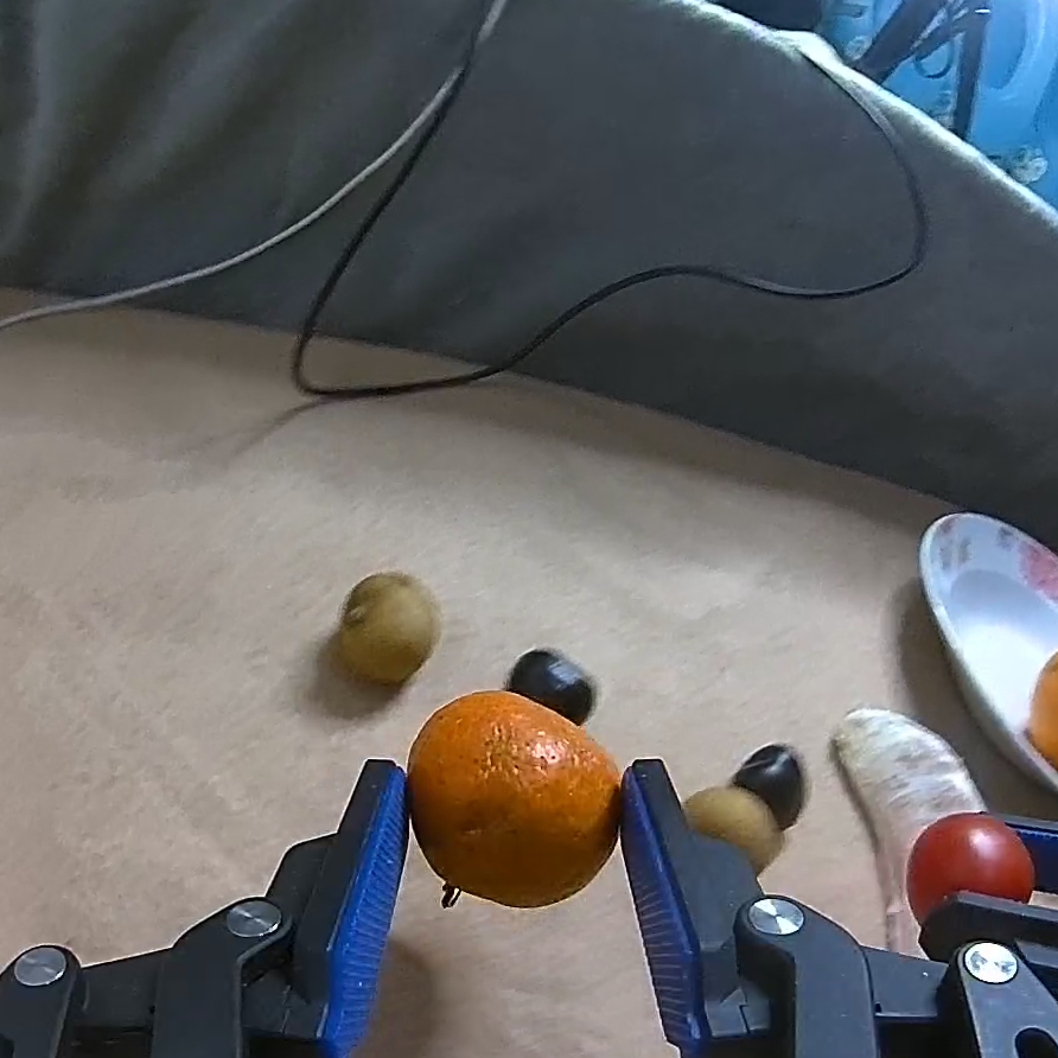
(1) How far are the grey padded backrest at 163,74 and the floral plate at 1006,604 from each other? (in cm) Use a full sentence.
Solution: The vector from the grey padded backrest at 163,74 to the floral plate at 1006,604 has a length of 45.4 cm.
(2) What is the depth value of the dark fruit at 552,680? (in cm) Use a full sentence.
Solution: The camera sees the dark fruit at 552,680 at a depth of 18.9 cm.
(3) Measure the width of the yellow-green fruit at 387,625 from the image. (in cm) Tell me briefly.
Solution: The yellow-green fruit at 387,625 has a width of 2.5 cm.
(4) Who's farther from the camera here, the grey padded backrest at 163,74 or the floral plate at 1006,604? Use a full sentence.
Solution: Measured from the camera, the farther of the grey padded backrest at 163,74 and the floral plate at 1006,604 is the floral plate.
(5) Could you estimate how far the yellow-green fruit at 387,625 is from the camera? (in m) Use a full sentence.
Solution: The yellow-green fruit at 387,625 lies at roughly 0.182 m from the camera.
